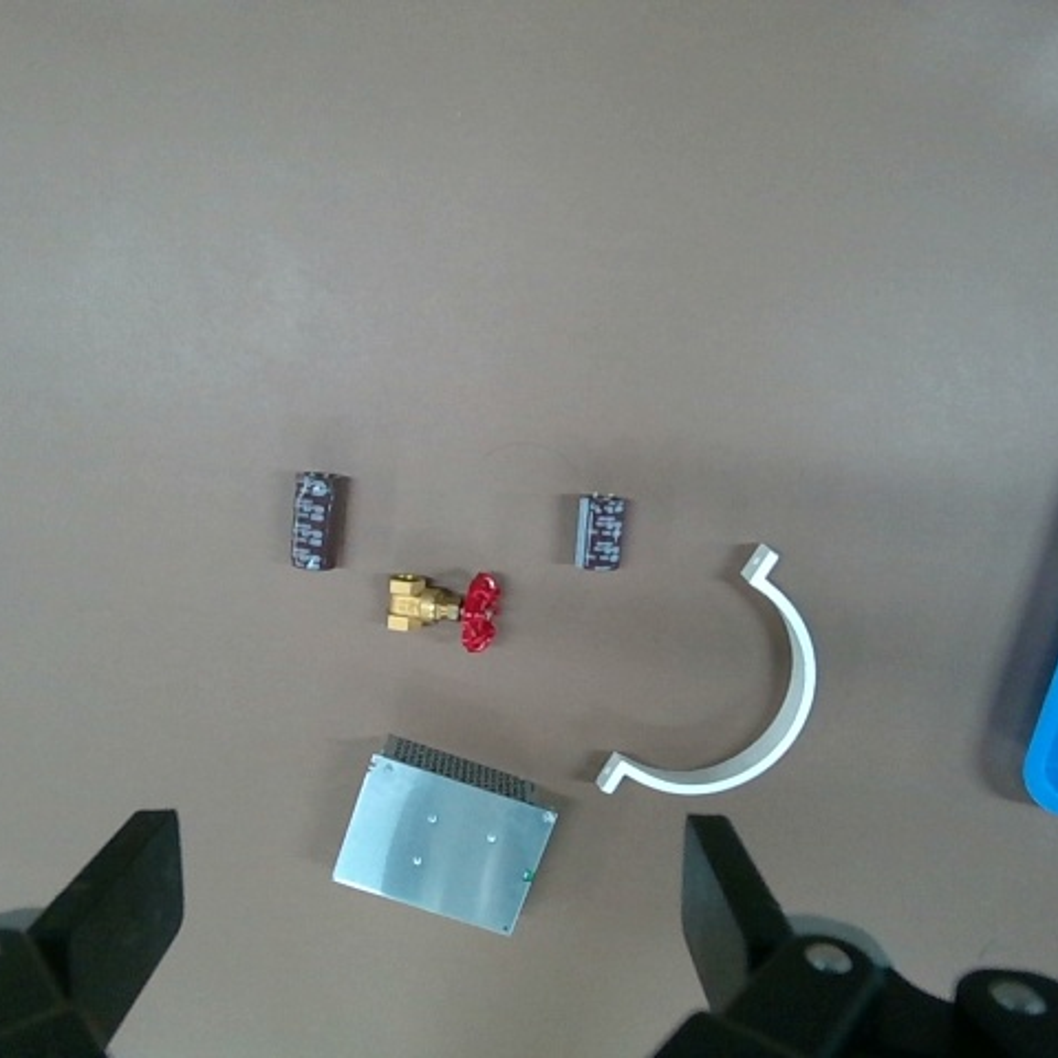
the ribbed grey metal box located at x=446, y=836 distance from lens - 57 centimeters
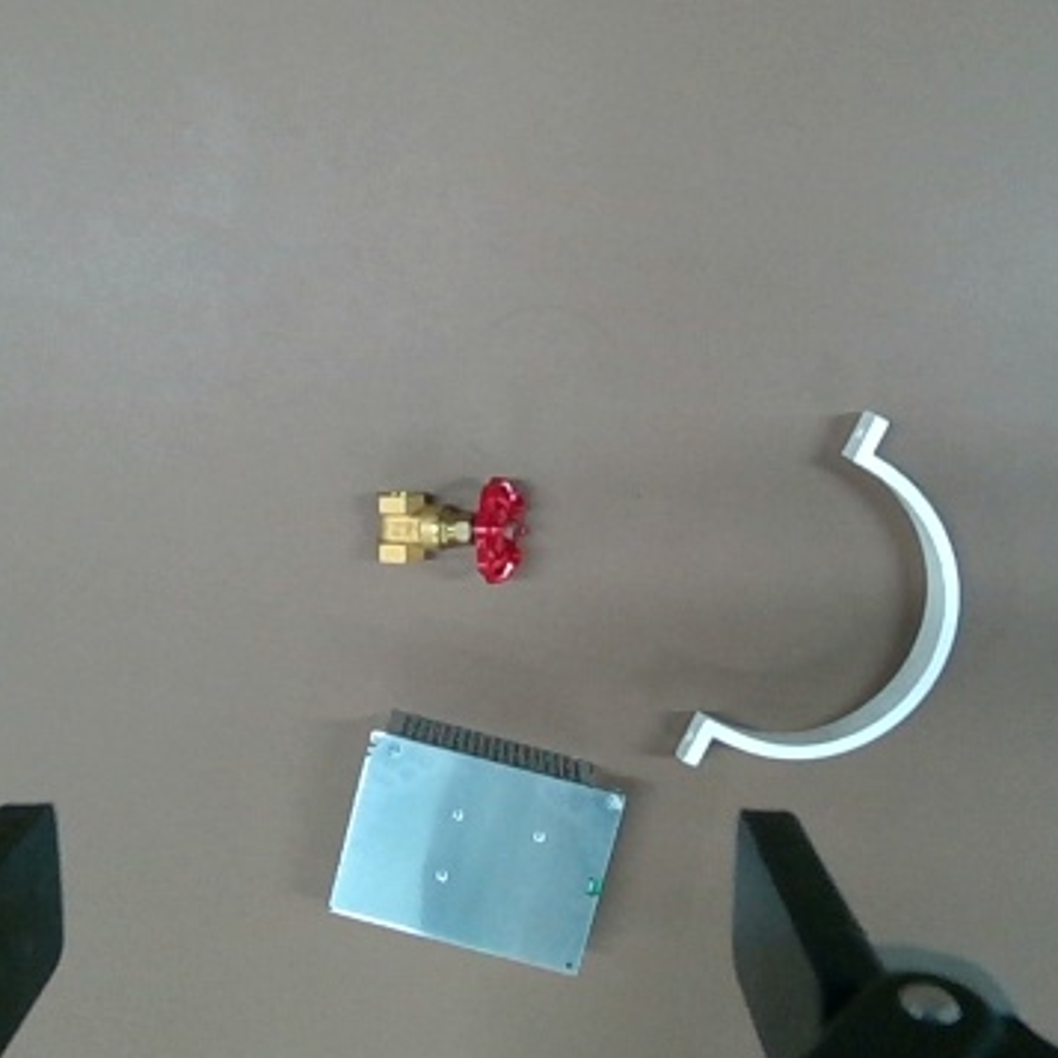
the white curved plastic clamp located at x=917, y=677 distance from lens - 57 centimeters
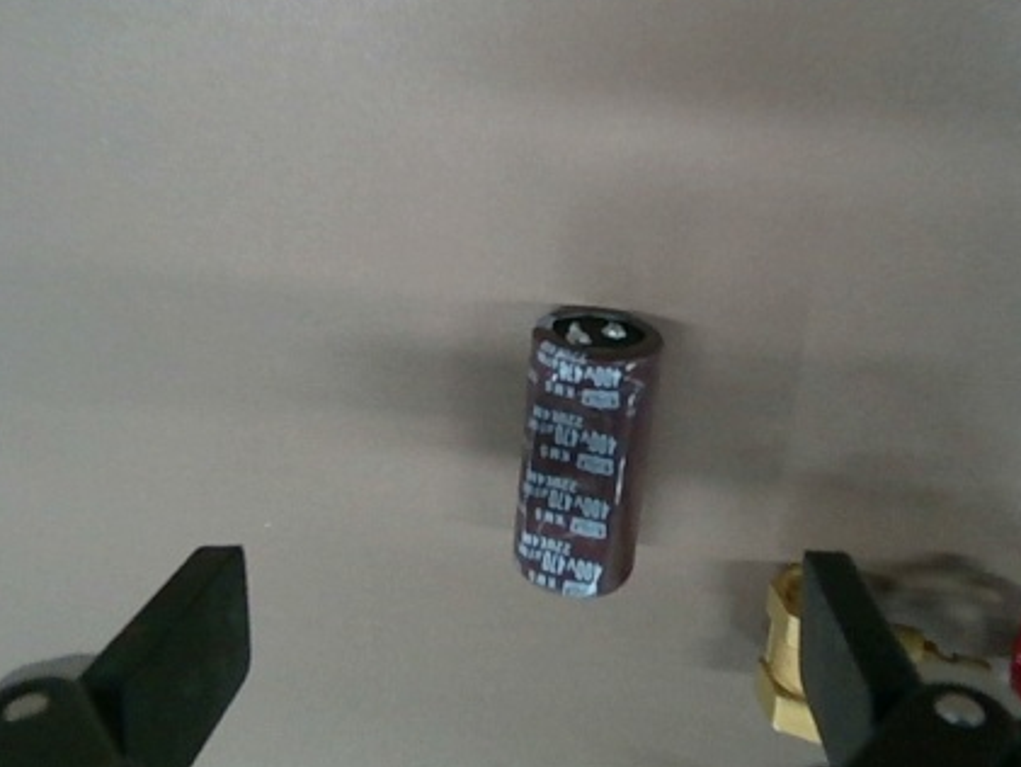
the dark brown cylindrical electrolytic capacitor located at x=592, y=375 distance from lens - 20 centimeters
